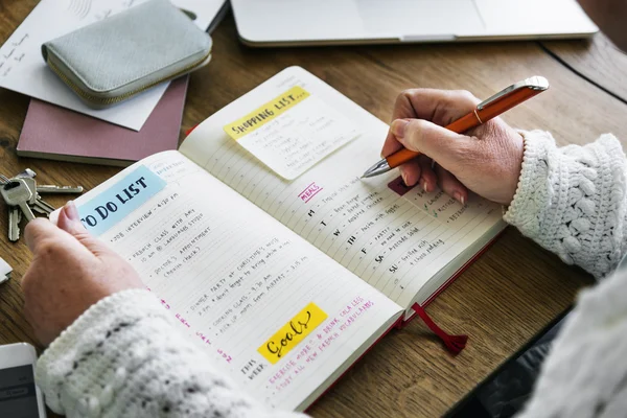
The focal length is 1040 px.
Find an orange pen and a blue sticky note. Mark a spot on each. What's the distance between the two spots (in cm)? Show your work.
Orange pen: pixel (472, 119), depth ≈ 70.6 cm
Blue sticky note: pixel (120, 200), depth ≈ 68.2 cm
Offset across the image ≈ 24.0 cm
Depth offset = 70.6 − 68.2 = 2.4 cm
Straight-line distance = √(offset across the image² + depth offset²) = √(24.0² + 2.4²) = 24.1 cm
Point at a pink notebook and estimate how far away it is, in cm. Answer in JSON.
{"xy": [100, 135], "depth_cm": 74.2}
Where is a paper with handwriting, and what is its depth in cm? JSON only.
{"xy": [293, 132], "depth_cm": 74.3}
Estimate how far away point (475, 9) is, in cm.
85.8
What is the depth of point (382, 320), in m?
0.639
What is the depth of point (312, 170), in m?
0.718
